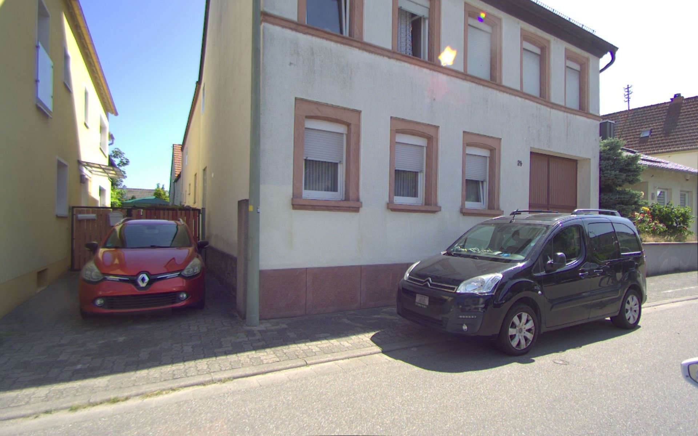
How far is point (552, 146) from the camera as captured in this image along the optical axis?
9375 mm

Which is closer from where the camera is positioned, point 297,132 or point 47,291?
point 297,132

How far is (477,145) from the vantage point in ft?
27.0

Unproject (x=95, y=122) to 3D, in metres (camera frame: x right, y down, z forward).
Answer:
(-10.11, -3.70, 14.11)

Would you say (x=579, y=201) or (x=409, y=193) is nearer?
(x=409, y=193)

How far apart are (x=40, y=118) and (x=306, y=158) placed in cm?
548

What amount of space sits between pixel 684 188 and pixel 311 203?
22.6m

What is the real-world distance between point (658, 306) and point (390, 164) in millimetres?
6033

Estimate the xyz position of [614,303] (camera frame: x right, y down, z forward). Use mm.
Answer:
(4216, 1273, 5745)

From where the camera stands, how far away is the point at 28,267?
6502mm

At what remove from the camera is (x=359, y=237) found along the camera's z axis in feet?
21.3

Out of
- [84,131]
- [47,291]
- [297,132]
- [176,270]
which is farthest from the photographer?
[84,131]

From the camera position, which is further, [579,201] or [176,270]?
[579,201]

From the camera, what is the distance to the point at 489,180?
27.3 ft

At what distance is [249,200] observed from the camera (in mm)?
5251

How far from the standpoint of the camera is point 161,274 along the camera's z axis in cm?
532

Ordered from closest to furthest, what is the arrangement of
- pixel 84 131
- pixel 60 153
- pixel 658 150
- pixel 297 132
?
1. pixel 297 132
2. pixel 60 153
3. pixel 84 131
4. pixel 658 150

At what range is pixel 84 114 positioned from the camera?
1185 centimetres

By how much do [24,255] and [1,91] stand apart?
8.79 ft

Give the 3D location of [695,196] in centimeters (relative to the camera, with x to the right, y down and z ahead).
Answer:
(1855, -127, 1933)

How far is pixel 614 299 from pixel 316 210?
4939 mm

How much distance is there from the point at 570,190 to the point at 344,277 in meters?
7.97

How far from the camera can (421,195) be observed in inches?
296
